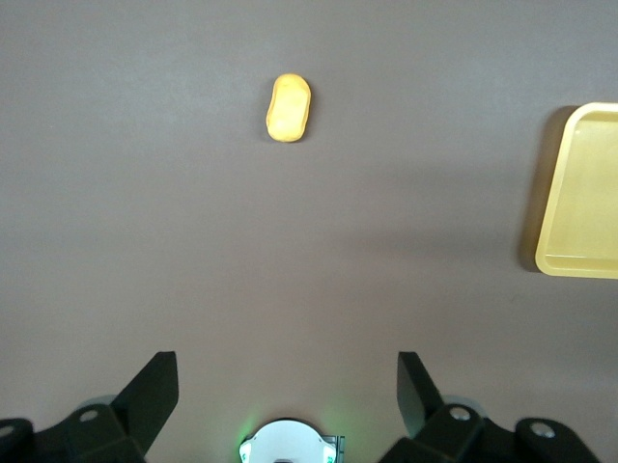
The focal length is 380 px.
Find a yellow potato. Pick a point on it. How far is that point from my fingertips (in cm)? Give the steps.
Where the fingertips would meet: pixel (288, 376), depth: about 16.4 cm
Yellow potato: pixel (288, 111), depth: about 51.4 cm
Ahead = object depth - fingertip depth = 51.4 - 16.4 = 35.0 cm
Right of the fingertips: about -2.2 cm
Down from the fingertips: about -23.3 cm
Distance = sqrt(ahead^2 + right^2 + down^2) = sqrt(35.0^2 + (-2.2)^2 + (-23.3)^2) = 42.1 cm
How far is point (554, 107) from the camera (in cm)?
54.6
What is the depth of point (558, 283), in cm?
62.0
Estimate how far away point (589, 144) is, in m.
0.56
